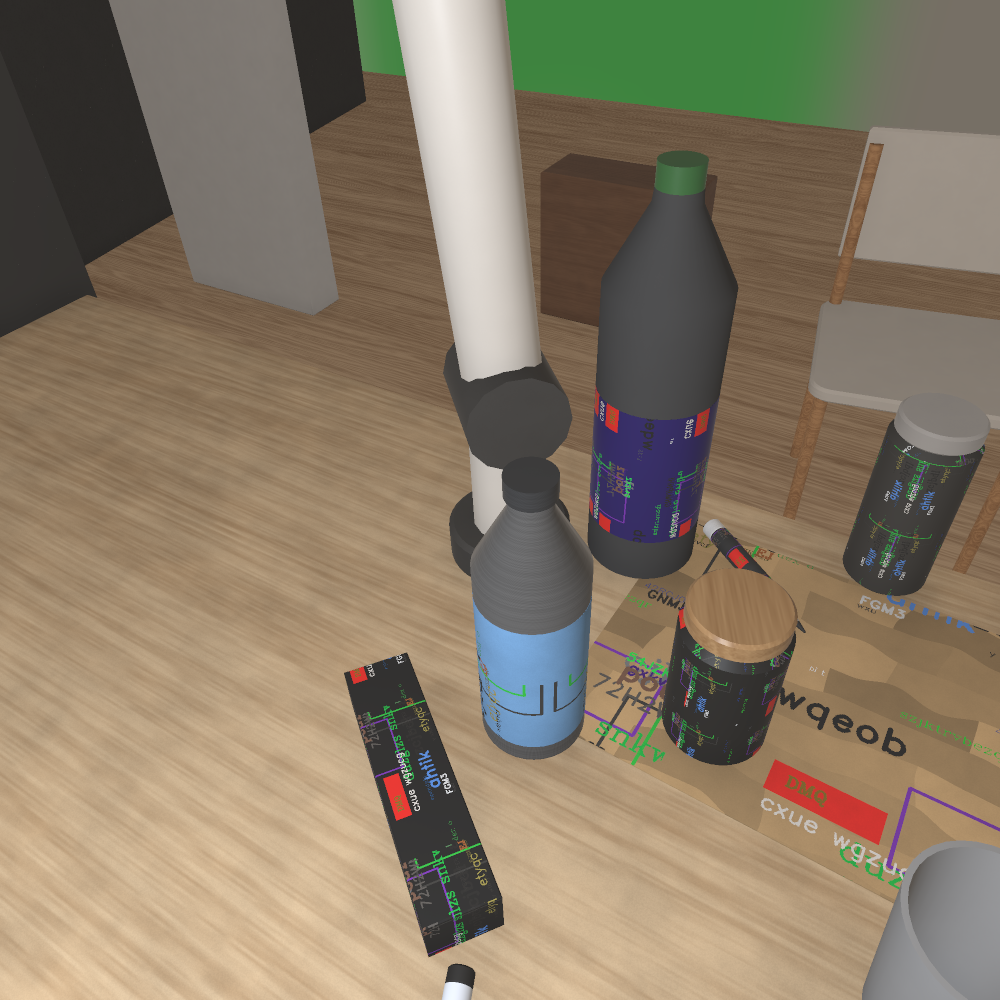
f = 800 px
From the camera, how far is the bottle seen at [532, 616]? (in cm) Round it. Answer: 43 cm
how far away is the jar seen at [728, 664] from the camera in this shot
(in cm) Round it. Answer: 45 cm
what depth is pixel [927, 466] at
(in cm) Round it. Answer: 53 cm
